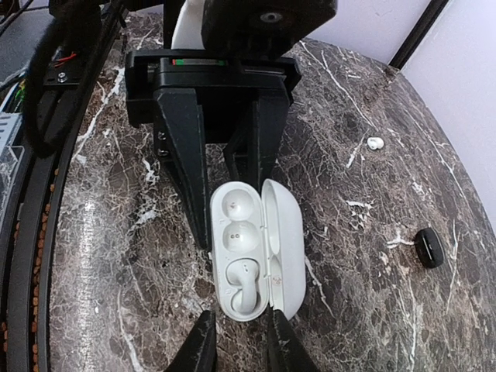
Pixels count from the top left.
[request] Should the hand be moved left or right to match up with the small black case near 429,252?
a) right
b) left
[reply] a
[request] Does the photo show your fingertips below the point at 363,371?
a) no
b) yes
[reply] a
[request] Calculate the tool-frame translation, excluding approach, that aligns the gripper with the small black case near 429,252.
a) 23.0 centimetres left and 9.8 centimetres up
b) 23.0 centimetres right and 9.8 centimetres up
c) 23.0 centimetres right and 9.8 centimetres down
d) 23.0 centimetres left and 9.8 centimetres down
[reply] c
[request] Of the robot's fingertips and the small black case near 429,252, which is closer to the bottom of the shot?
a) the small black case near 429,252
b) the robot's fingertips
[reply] b
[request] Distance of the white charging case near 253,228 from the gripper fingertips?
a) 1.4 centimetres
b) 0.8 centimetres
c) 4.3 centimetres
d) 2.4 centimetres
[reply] c
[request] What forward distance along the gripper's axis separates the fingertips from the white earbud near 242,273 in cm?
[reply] 2.5 centimetres
